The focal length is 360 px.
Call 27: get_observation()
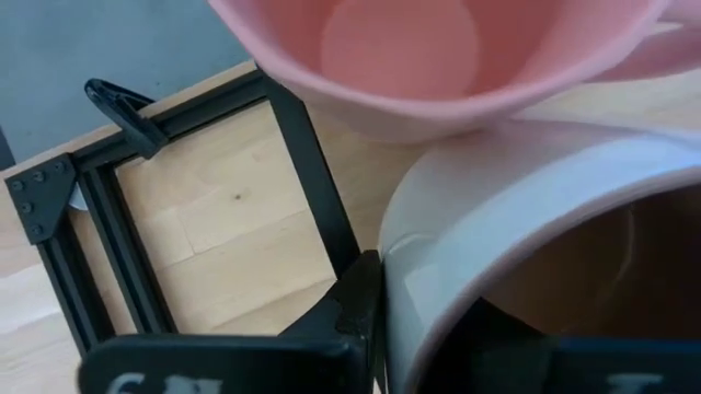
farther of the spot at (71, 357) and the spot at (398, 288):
spot at (71, 357)
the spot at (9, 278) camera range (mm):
319
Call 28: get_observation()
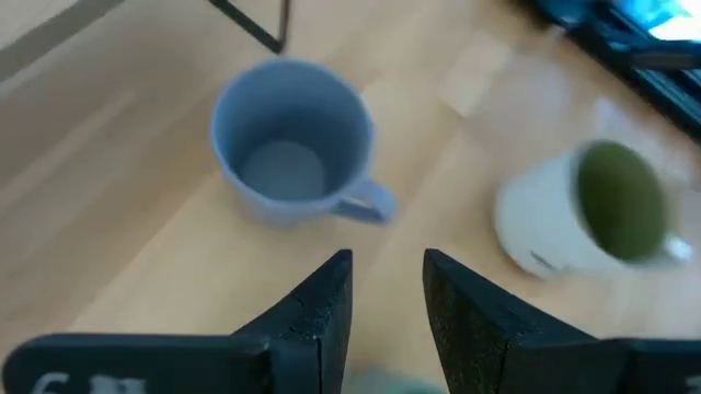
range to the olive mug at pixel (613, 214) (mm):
300
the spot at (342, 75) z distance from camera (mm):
324
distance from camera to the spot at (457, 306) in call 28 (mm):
78
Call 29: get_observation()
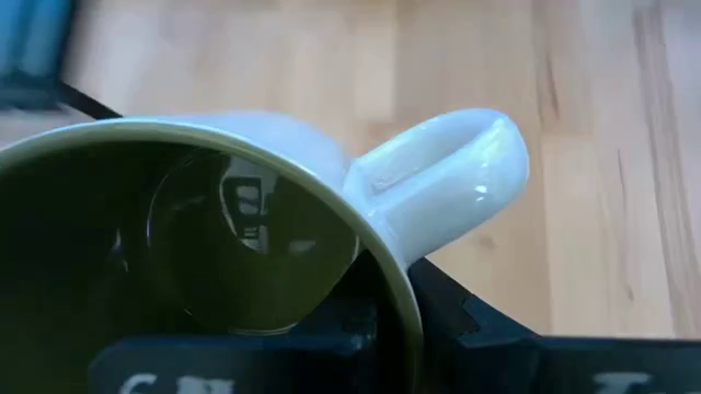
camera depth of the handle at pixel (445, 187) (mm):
96
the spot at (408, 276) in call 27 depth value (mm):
80
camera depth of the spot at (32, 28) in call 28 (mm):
260
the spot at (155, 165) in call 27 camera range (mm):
310
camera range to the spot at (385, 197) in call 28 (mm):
210
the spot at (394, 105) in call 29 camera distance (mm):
354
